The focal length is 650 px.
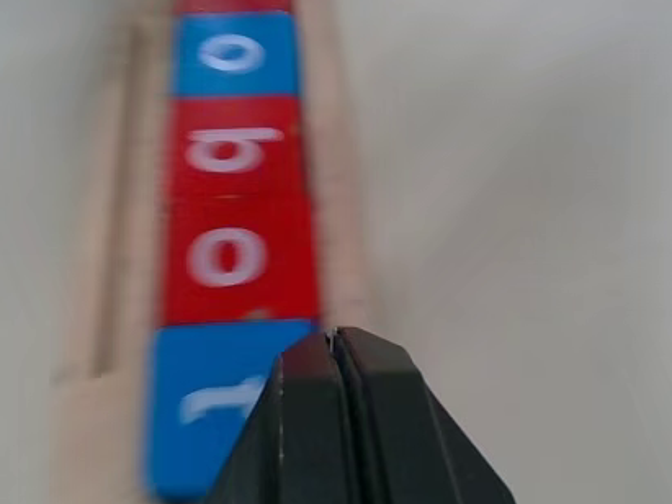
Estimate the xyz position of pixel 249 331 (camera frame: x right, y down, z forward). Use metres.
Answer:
(-0.017, 0.015, 0.122)

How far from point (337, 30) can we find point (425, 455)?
0.516ft

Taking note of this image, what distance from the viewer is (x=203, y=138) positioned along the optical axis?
6.05 inches

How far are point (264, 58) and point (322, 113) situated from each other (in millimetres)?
21

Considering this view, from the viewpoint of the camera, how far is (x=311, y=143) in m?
0.165

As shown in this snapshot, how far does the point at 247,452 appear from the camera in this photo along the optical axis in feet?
0.217

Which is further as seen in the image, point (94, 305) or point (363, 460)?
point (94, 305)

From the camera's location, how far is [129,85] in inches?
7.00

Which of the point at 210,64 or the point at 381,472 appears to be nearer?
the point at 381,472

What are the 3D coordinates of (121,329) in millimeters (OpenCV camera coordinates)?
(-45, 16, 133)

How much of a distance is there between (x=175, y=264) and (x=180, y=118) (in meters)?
0.044

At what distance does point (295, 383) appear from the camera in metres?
0.071

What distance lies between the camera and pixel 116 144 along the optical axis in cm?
16.5

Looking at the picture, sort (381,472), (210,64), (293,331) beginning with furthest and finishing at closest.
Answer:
(210,64) → (293,331) → (381,472)

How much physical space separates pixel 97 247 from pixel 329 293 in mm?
55

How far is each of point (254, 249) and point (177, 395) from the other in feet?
0.117

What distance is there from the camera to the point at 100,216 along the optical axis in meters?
0.153

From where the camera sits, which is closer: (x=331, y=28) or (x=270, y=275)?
(x=270, y=275)

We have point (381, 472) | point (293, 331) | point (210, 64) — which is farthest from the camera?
point (210, 64)

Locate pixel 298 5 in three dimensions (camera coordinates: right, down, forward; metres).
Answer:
(-0.012, -0.075, 0.203)

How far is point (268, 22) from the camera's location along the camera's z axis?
180 mm

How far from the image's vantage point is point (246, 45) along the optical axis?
174mm
